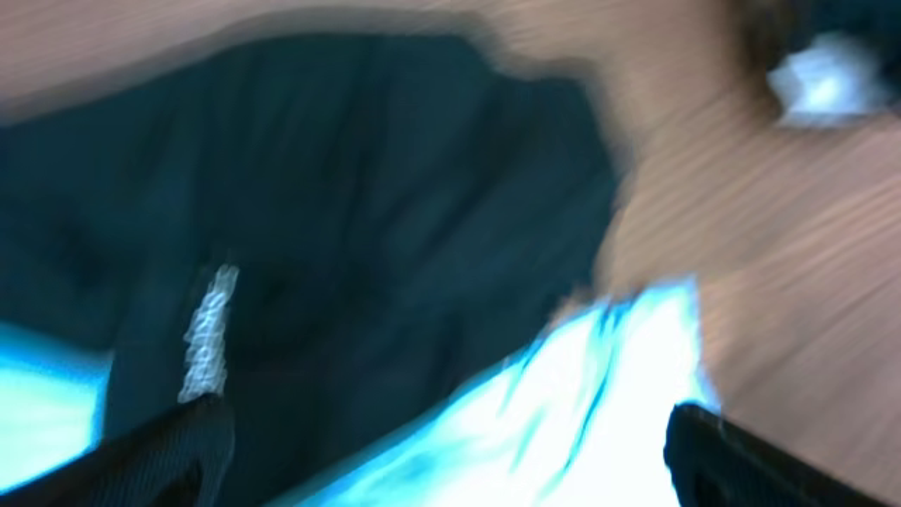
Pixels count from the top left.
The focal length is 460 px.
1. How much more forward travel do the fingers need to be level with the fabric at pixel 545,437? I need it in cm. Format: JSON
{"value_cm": 13.4}
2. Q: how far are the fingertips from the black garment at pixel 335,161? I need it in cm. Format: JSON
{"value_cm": 19.4}
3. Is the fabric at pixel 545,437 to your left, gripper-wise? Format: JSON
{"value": false}
